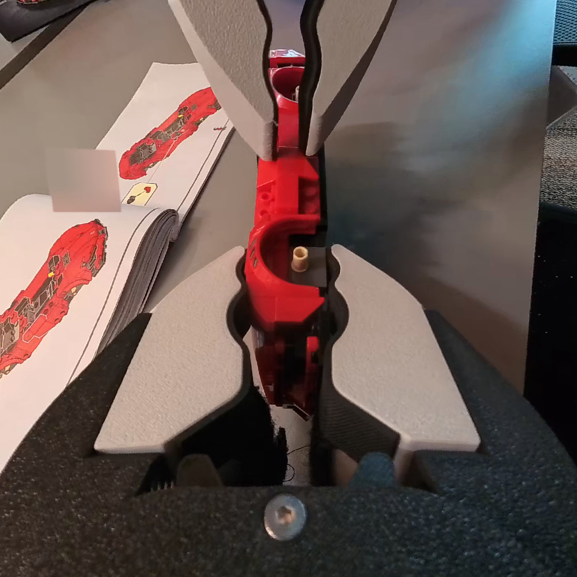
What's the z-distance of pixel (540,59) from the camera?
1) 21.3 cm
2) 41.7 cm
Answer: 1
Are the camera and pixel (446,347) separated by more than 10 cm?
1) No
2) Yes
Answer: 1
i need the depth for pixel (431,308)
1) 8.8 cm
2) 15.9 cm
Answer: 2
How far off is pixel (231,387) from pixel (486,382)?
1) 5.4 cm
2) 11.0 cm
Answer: 1
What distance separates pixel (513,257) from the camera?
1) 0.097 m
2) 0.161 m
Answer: 2
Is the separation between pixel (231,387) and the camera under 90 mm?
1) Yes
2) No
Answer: 1
